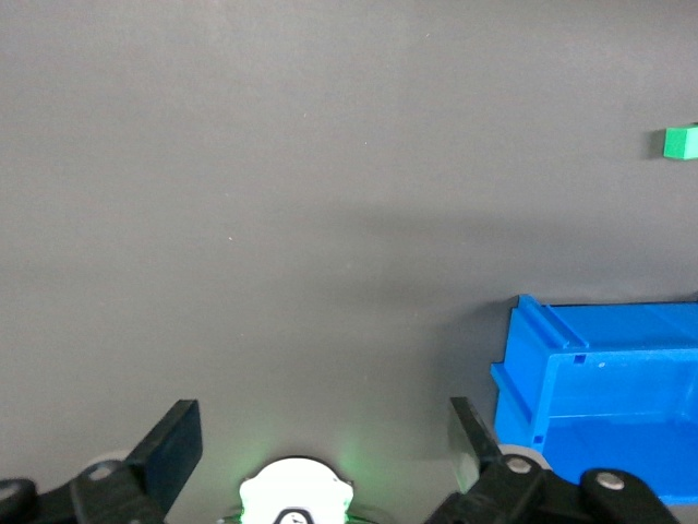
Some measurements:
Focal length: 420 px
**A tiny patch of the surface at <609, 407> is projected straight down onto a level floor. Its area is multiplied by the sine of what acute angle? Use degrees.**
roughly 89 degrees

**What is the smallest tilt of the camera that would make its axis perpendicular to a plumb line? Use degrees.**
roughly 68 degrees

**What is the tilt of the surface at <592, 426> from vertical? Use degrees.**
roughly 2 degrees

